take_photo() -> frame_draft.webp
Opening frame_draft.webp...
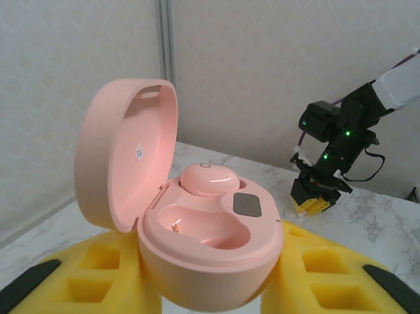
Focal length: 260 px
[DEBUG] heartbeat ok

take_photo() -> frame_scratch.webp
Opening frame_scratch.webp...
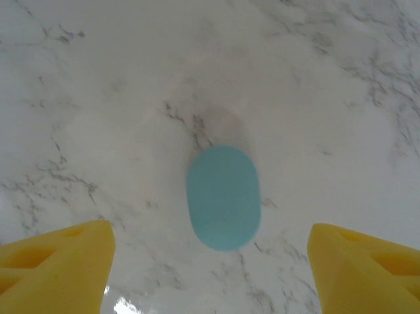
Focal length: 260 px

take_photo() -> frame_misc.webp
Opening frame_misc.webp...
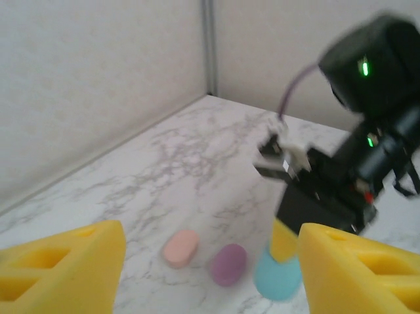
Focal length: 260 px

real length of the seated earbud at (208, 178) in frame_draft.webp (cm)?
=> about 2.1 cm
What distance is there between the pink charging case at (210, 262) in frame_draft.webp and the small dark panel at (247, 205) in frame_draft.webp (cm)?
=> about 2.9 cm
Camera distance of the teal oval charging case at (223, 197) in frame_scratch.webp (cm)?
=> about 14.0 cm
